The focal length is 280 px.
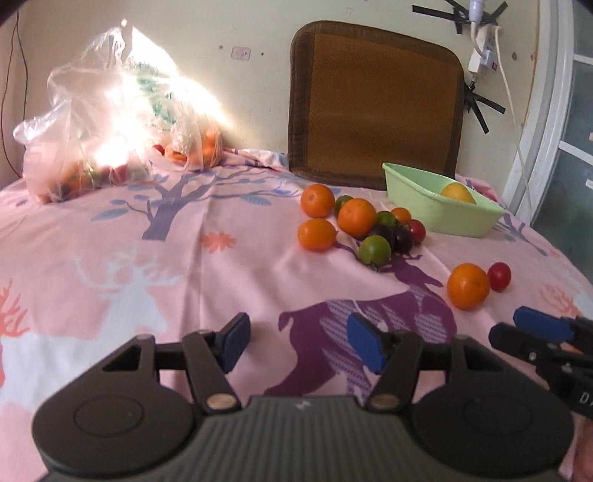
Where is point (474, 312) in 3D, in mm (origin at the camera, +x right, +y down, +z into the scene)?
(150, 50, 203)

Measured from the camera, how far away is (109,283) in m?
0.17

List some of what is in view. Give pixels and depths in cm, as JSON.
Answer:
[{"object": "pale green basin", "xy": [440, 213], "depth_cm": 31.7}, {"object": "red tomato", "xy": [499, 276], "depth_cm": 23.3}, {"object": "brown woven cushion", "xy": [374, 99], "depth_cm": 46.3}]

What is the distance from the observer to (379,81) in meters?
0.44

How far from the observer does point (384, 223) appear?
0.28 m

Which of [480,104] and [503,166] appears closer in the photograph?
[480,104]

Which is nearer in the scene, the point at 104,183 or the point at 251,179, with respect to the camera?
the point at 104,183

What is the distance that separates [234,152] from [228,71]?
0.521 feet

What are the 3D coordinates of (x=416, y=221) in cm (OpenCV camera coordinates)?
(12.6, -3.7, 28.7)

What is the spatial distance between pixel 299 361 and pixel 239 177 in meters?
0.34

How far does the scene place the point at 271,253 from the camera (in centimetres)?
23.4

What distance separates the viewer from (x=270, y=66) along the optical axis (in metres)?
0.42

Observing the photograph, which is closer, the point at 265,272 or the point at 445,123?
the point at 265,272

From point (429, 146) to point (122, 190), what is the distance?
0.58 m

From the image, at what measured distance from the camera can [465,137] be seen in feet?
1.78

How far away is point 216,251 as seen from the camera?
22.2cm

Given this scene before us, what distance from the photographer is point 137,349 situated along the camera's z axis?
0.262ft

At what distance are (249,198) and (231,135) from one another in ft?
0.76
